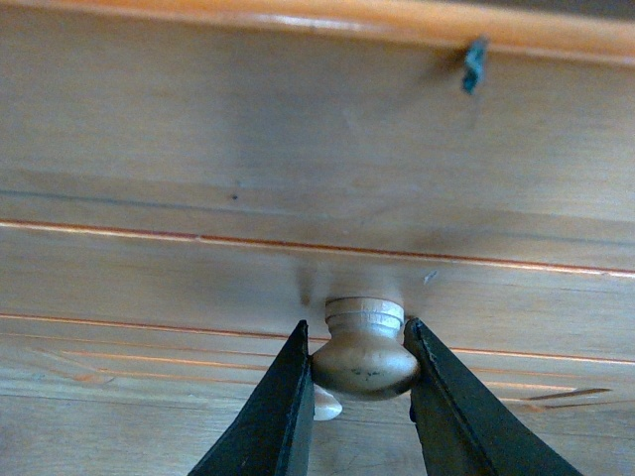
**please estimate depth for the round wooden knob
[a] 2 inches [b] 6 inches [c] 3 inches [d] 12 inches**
c

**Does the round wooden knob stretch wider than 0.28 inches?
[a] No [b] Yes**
b

